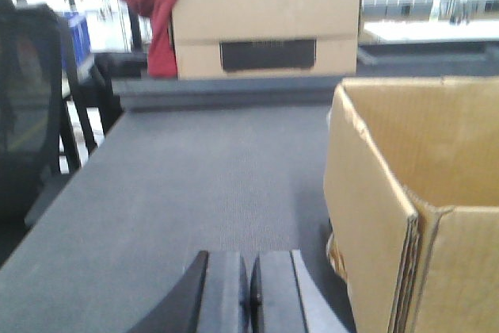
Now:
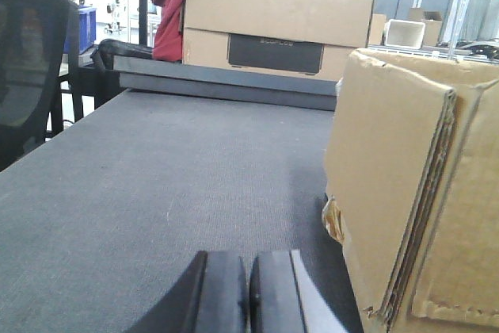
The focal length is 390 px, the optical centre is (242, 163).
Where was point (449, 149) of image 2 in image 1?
[418, 259]
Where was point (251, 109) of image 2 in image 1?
[251, 115]
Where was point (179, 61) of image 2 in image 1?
[175, 76]
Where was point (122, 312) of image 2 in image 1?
out of view
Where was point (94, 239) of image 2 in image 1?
[121, 307]
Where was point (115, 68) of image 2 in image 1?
[114, 92]
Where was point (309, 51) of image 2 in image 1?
[301, 48]
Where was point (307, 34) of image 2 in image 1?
[297, 31]
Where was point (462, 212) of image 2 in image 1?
[436, 312]
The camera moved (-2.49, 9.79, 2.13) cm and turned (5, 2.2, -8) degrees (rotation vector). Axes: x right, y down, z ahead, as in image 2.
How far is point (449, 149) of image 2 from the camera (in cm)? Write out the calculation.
In image 1: (418, 259)
Lens distortion: small
With the camera's turn undone = (418, 259) rotated by (-5, -2.2, 8) degrees = (387, 317)
Shift in y = 317 - 149 = 168 px
Pixels from centre = 317 - 163 = 154 px
Depth = (focal length · move down - pixels from centre · move ahead) / shift = (390 · 9.79 - 154 · 2.13) / 168 = (3818.1 - 328.02) / 168 = 3490.08 / 168 = 20.8 cm
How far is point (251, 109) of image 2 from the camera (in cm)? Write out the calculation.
In image 1: (251, 115)
Lens distortion: small
With the camera's turn undone = (251, 115) rotated by (-5, -2.2, 8) degrees = (240, 150)
Shift in y = 150 - 109 = 41 px
Pixels from centre = 150 - 163 = -13 px
Depth = (focal length · move down - pixels from centre · move ahead) / shift = (390 · 9.79 - (-13) · 2.13) / 41 = (3818.1 - (-27.69)) / 41 = 3845.79 / 41 = 93.8 cm
